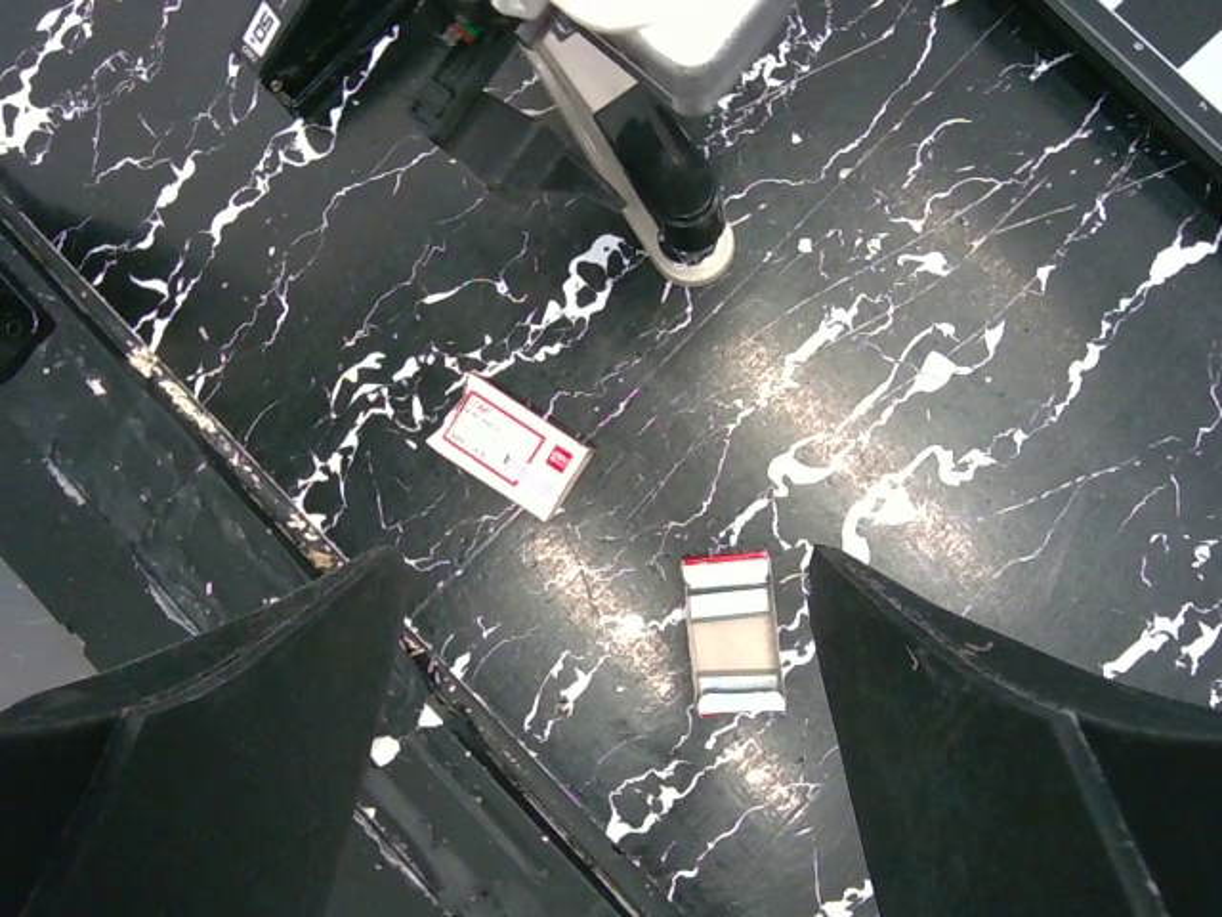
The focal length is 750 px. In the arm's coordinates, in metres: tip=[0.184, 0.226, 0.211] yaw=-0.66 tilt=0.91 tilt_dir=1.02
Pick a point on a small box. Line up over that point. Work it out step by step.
Small box: pixel (732, 612)
Going straight down, the gripper lands at: (670, 525)
Offset right in the image ≈ 0.027 m
Offset up in the image ≈ -0.038 m
Image right, in the arm's axes = (cos(yaw), sin(yaw)) = (cos(-0.66), sin(-0.66)) = (0.790, -0.613)
Image up, in the arm's axes = (-sin(yaw), cos(yaw)) = (0.613, 0.790)
Move = offset right × image right + offset up × image up = 0.027 × (0.790, -0.613) + (-0.038) × (0.613, 0.790) = (-0.002, -0.047) m
Target = tip + move = (0.184, 0.226) + (-0.002, -0.047) = (0.182, 0.179) m
Distance to move = √((-0.002)² + (-0.047)²) = 0.047 m
Already lined up (within 0.02 m)? 0.047 ≥ 0.02, so no
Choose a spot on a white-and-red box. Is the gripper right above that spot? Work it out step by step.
White-and-red box: pixel (503, 444)
Going straight down, the gripper lands at: (670, 525)
Offset right in the image ≈ -0.075 m
Offset up in the image ≈ 0.037 m
Image right, in the arm's axes = (cos(yaw), sin(yaw)) = (cos(-0.66), sin(-0.66)) = (0.790, -0.613)
Image up, in the arm's axes = (-sin(yaw), cos(yaw)) = (0.613, 0.790)
Move = offset right × image right + offset up × image up = -0.075 × (0.790, -0.613) + 0.037 × (0.613, 0.790) = (-0.037, 0.075) m
Target = tip + move = (0.184, 0.226) + (-0.037, 0.075) = (0.147, 0.301) m
Distance to move = √((-0.037)² + 0.075²) = 0.084 m
Lined up (within 0.02 m)? 0.084 ≥ 0.02, so no
